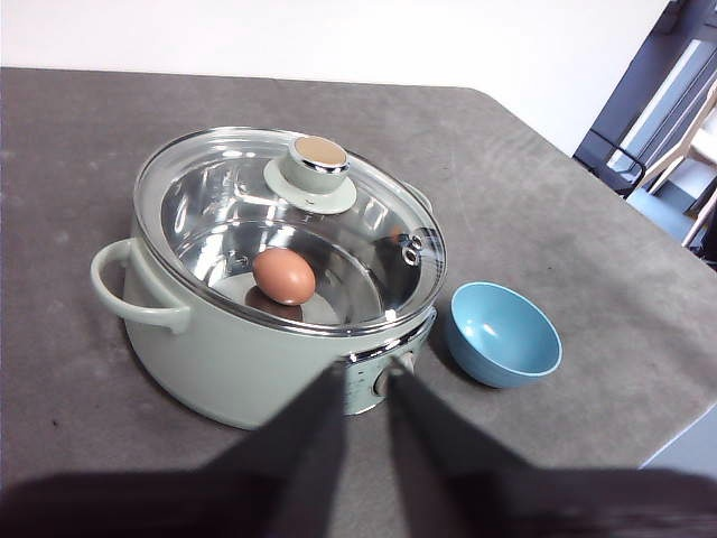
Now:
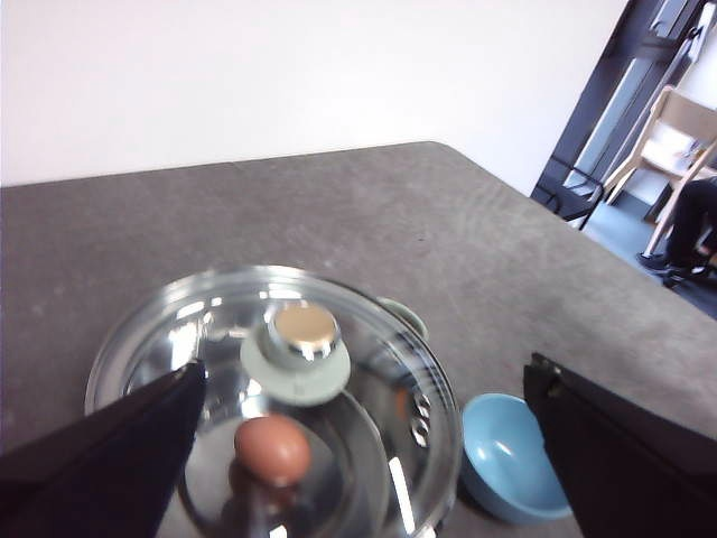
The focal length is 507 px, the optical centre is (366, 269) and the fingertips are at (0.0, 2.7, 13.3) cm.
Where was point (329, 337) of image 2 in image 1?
[340, 165]
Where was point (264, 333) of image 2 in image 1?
[287, 156]
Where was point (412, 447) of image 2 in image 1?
[402, 267]
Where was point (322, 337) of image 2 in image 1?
[334, 164]
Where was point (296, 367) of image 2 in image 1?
[309, 186]
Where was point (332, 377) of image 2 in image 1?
[339, 200]
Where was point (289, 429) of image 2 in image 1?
[300, 263]
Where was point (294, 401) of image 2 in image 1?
[305, 208]
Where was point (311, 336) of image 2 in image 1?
[325, 161]
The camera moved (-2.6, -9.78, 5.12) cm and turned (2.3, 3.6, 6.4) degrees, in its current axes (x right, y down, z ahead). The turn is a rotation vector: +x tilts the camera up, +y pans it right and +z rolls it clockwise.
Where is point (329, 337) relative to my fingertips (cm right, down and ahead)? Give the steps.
Same point in image 1: (340, 165)
Lens distortion: small
With the camera's turn undone = (340, 165) rotated by (-2.3, -3.6, -6.4) degrees = (298, 191)
Disparity in y = 191 - 337 = -146 px
Pixels from centre = 191 - 269 = -78 px
Depth = (focal length × move down - pixels from centre × move ahead) / disparity = (507 × (-9.78) - (-78) × 5.12) / (-146) = (-4958.46 - (-399.36)) / (-146) = -4559.1 / (-146) = 31.2 cm
Right of the camera = (x - centre x) × depth / focal length = (329 - 366) × 31.2 / 507 = -2.3 cm
Down from the camera = (y - centre y) × depth / focal length = (337 - 269) × 31.2 / 507 = 4.2 cm
From the fingertips = (right, down, depth) - fingertips = (-2.3, 4.2, 31.2) - (0.0, 2.7, 13.3) = (-2.3, 1.5, 17.9) cm
Would closing now pinch that exact spot? no
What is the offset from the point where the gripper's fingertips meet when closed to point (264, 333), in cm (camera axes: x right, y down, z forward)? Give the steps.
Same point in image 1: (287, 156)
Lens distortion: small
With the camera's turn undone = (287, 156) rotated by (-2.3, -3.6, -6.4) degrees = (244, 187)
Disparity in y = 187 - 333 = -146 px
Pixels from centre = 187 - 269 = -82 px
Depth = (focal length × move down - pixels from centre × move ahead) / disparity = (507 × (-9.78) - (-82) × 5.12) / (-146) = (-4958.46 - (-419.84)) / (-146) = -4538.62 / (-146) = 31.1 cm
Right of the camera = (x - centre x) × depth / focal length = (264 - 366) × 31.1 / 507 = -6.3 cm
Down from the camera = (y - centre y) × depth / focal length = (333 - 269) × 31.1 / 507 = 3.9 cm
From the fingertips = (right, down, depth) - fingertips = (-6.3, 3.9, 31.1) - (0.0, 2.7, 13.3) = (-6.3, 1.2, 17.8) cm
Would closing now pinch that exact spot? no
